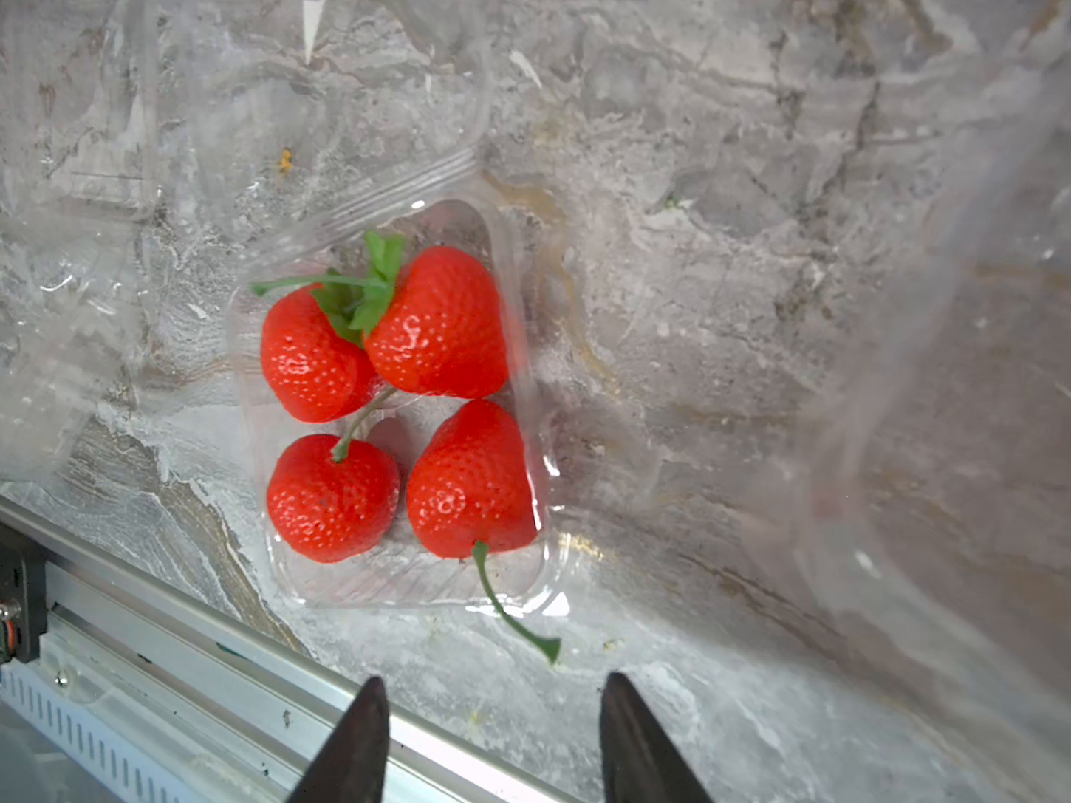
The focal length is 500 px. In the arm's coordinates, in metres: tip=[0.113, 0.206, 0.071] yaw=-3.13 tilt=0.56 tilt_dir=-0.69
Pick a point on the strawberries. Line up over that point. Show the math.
Strawberries: pixel (442, 322)
Where the gripper would land: (591, 581)
Gap right in the picture ≈ -0.029 m
Gap up in the picture ≈ 0.070 m
Picture right, in the arm's axes = (cos(yaw), sin(yaw)) = (cos(-3.13), sin(-3.13)) = (-1.000, -0.012)
Picture up, in the arm's axes = (-sin(yaw), cos(yaw)) = (0.012, -1.000)
Move = gap right · picture right + gap up · picture up = -0.029 · (-1.000, -0.012) + 0.070 · (0.012, -1.000) = (0.030, -0.070) m
Goal = tip + move = (0.113, 0.206) + (0.030, -0.070) = (0.143, 0.136) m
Distance to move = √(0.030² + (-0.070)²) = 0.076 m
Lined up already (within 0.02 m)? 0.076 ≥ 0.02, so no
